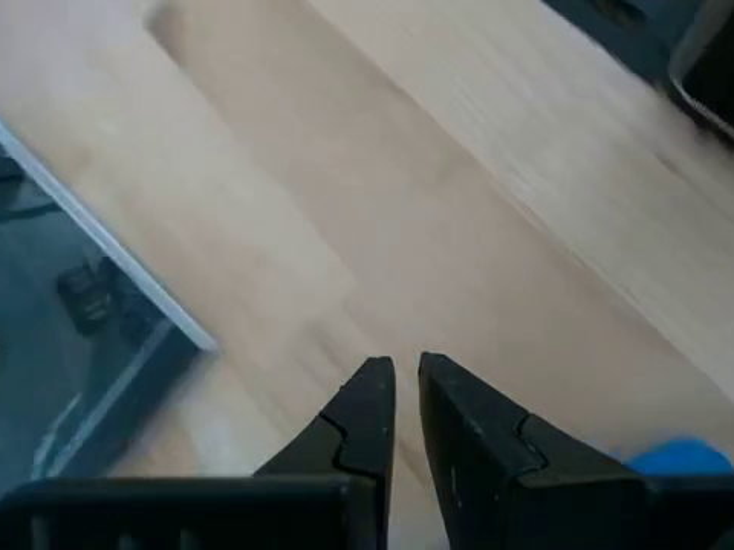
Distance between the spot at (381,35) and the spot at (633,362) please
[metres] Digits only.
0.121
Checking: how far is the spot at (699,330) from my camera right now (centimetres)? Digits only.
11.9
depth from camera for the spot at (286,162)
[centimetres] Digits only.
15.9
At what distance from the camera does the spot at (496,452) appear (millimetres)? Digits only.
64
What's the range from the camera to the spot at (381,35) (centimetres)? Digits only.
15.8
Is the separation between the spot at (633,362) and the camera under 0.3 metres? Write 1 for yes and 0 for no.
1
